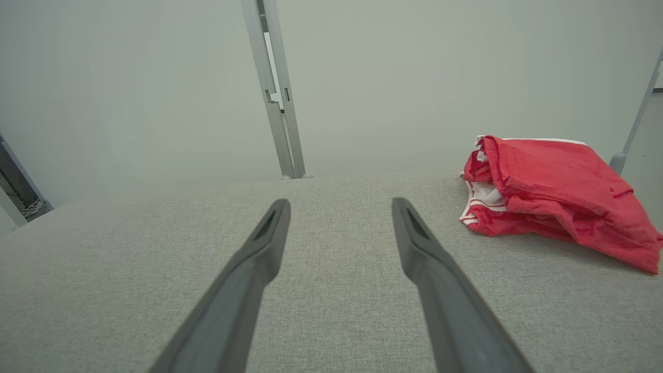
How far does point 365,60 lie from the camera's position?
64.8 centimetres

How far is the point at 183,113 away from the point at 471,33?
0.804 metres

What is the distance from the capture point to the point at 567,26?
574 millimetres

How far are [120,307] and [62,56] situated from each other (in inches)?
34.33

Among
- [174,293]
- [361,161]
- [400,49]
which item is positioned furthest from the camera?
[361,161]

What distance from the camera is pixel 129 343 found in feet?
0.726

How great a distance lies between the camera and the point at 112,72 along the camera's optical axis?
705mm

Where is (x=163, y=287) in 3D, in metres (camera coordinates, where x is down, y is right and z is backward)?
(0.109, -0.184, -0.272)

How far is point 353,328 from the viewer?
213 mm

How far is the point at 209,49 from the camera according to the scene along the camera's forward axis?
66.2cm

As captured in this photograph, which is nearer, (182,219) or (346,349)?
(346,349)

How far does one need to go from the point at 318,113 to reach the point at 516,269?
59.8 centimetres

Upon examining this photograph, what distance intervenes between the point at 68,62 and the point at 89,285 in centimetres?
79.4

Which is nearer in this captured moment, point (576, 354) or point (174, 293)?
point (576, 354)

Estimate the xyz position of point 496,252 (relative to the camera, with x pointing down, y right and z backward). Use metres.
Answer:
(0.069, 0.172, -0.266)

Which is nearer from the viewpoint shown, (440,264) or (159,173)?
(440,264)

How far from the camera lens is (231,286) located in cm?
7.0

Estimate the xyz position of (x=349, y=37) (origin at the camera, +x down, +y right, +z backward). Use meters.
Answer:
(-0.369, 0.041, -0.626)

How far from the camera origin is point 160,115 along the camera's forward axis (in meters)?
0.758

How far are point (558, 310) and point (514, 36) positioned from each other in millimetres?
654

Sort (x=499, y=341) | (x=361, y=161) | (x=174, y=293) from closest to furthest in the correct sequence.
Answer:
(x=499, y=341) < (x=174, y=293) < (x=361, y=161)

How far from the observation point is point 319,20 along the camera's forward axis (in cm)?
61.4

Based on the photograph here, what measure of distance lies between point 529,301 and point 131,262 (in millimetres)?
431
